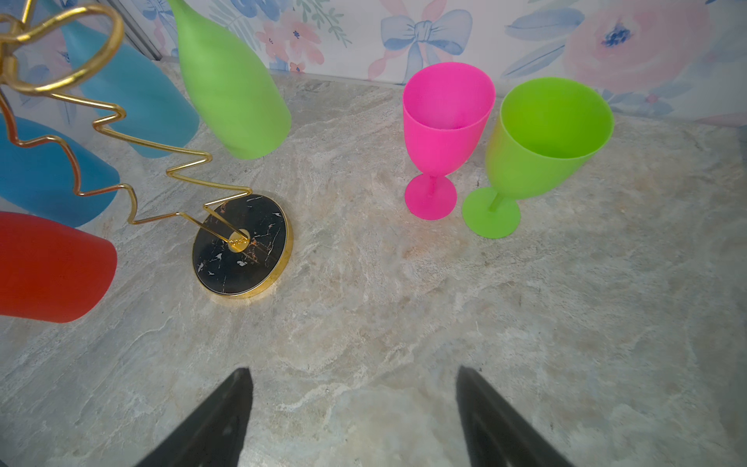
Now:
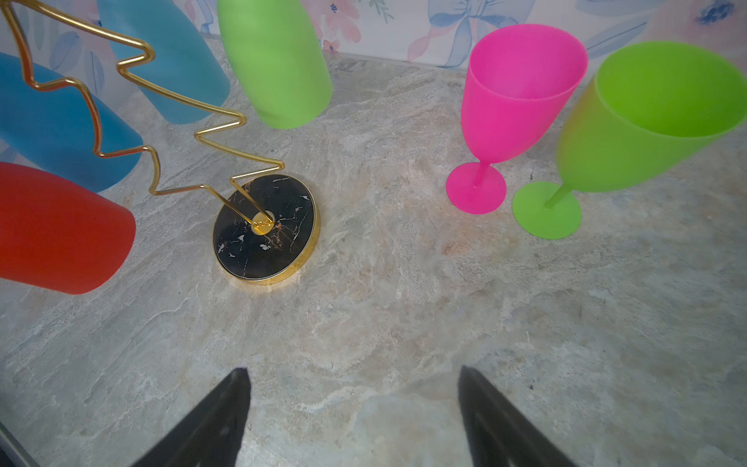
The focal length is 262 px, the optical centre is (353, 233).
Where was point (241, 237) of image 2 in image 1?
[218, 255]
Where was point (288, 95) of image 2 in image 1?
[249, 132]
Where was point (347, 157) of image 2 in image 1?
[315, 173]
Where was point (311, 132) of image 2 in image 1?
[281, 151]
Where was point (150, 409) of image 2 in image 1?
[140, 424]
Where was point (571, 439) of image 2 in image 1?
hidden
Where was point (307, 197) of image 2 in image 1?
[279, 214]
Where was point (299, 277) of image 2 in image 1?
[275, 288]
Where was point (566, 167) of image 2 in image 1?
[493, 180]
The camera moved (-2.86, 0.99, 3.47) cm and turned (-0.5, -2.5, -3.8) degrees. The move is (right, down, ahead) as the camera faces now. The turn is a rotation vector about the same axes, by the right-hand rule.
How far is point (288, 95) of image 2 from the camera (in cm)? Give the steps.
Match in image 1: (249, 132)
Lens distortion: small, but non-square pixels can throw off triangulation
Depth by eye ≈ 22.5 cm
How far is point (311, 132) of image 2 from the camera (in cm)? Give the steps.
Match in image 1: (281, 151)
Lens distortion: small
Corrected for the turn = (281, 151) rotated by (0.5, 2.5, 3.8) degrees = (299, 145)
Shift in y = 145 - 132 = 13 px
Pixels from centre = 145 - 233 = -88 px
Depth = (focal length * move down - pixels from centre * move ahead) / shift = (262 * 0.99 - (-88) * 3.47) / 13 = (259.38 - (-305.36)) / 13 = 564.74 / 13 = 43.4 cm
